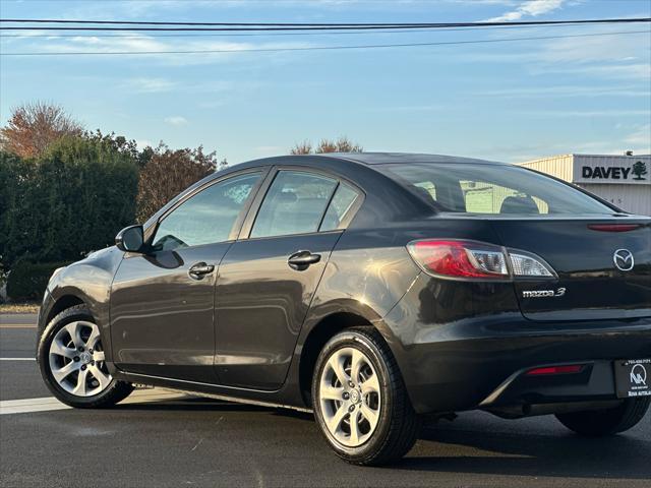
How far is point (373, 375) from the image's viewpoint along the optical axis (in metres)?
4.66

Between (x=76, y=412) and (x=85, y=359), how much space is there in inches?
14.9

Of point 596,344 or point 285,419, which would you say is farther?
point 285,419

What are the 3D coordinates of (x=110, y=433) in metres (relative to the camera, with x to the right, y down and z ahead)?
(-1.36, 1.20, 5.80)

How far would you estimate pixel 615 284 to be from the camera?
4.60 metres

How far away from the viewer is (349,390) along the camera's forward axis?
15.8ft

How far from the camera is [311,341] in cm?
504

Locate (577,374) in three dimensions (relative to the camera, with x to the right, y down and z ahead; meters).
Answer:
(1.22, 0.63, 4.43)

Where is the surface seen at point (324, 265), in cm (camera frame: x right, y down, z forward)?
(0, 12, 493)

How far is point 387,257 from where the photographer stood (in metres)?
4.64

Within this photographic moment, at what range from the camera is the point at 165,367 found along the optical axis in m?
5.88

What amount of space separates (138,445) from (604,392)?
2699 mm

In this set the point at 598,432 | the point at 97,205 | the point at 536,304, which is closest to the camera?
the point at 536,304

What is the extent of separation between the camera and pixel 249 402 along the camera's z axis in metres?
5.43

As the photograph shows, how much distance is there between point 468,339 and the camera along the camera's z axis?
4.32m

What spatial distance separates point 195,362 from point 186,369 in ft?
0.42

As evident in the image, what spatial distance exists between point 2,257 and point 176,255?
66.3ft

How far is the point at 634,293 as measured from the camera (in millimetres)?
4641

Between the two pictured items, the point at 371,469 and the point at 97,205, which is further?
the point at 97,205

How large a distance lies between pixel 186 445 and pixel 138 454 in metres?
0.33

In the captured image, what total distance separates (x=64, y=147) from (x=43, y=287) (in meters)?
6.39

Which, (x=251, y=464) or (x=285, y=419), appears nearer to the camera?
(x=251, y=464)

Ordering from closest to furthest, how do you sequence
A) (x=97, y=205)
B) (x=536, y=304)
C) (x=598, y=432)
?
(x=536, y=304), (x=598, y=432), (x=97, y=205)
